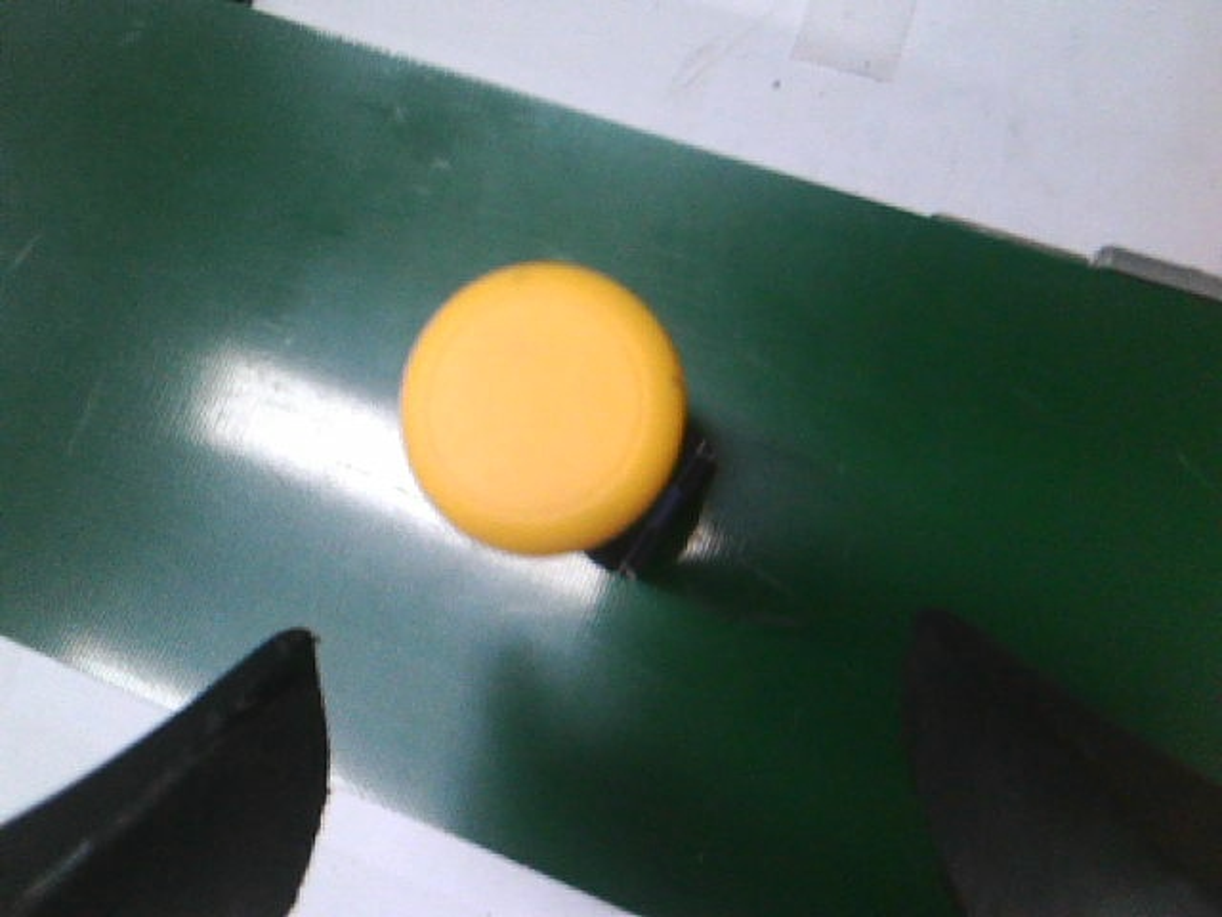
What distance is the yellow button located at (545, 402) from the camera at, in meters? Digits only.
0.113
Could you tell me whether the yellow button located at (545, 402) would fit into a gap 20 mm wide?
No
